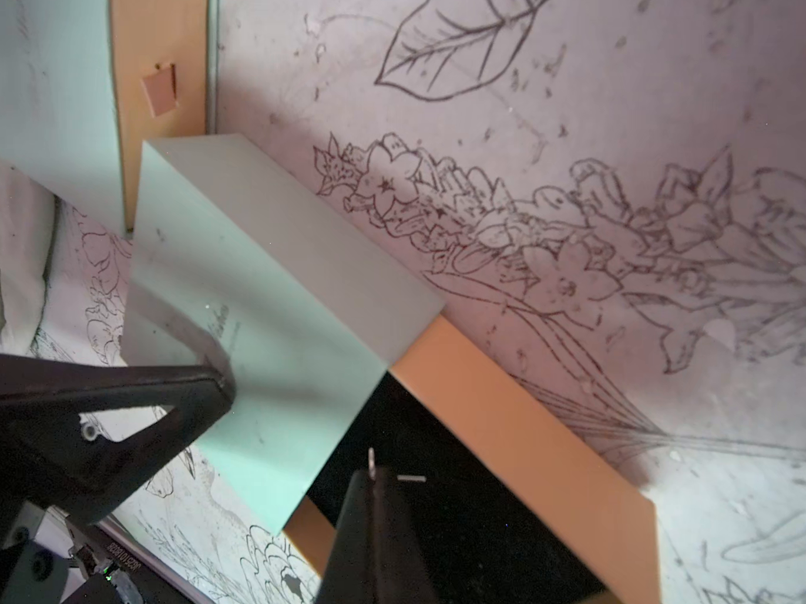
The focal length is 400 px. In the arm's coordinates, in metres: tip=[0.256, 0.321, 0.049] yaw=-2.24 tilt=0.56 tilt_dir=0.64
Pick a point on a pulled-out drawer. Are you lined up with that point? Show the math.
Pulled-out drawer: pixel (520, 441)
Where the gripper would land: (440, 398)
Error right in the picture ≈ 0.028 m
Error up in the picture ≈ 0.012 m (as if seen from straight overhead; perspective puts the point's pixel below the landing spot)
Picture right, in the arm's axes = (cos(yaw), sin(yaw)) = (cos(-2.24), sin(-2.24)) = (-0.620, -0.784)
Picture up, in the arm's axes = (-sin(yaw), cos(yaw)) = (0.784, -0.620)
Move = error right · picture right + error up · picture up = 0.028 · (-0.620, -0.784) + 0.012 · (0.784, -0.620) = (-0.008, -0.029) m
Goal = tip + move = (0.256, 0.321) + (-0.008, -0.029) = (0.248, 0.292) m
Distance to move = √((-0.008)² + (-0.029)²) = 0.030 m
Lined up (within 0.02 m)? 0.030 ≥ 0.02, so no
